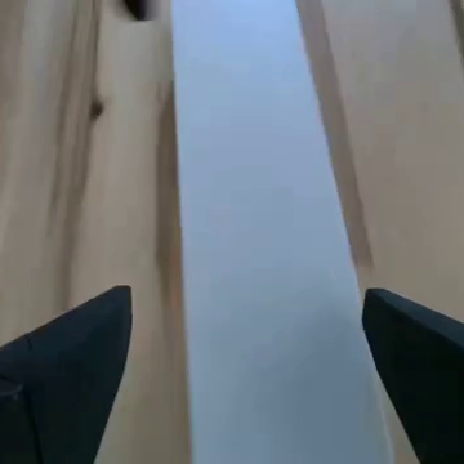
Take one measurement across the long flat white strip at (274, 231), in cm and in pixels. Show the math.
Real span ≈ 5.7 cm
Opposite edges: (182, 237), (345, 228)
Span in the image = sqrt((345 - 182)^2 + (237 - 228)^2) = 163 px
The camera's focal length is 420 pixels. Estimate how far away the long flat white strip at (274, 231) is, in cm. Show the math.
Depth = focal length * real span / span in the image = 420 * 5.7 / 163 = 14.7 cm
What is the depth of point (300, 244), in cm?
14.2
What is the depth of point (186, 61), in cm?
18.0
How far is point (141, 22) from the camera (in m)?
0.192
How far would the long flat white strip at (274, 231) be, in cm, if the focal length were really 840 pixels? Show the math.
Depth = focal length * real span / span in the image = 840 * 5.7 / 163 = 29.4 cm
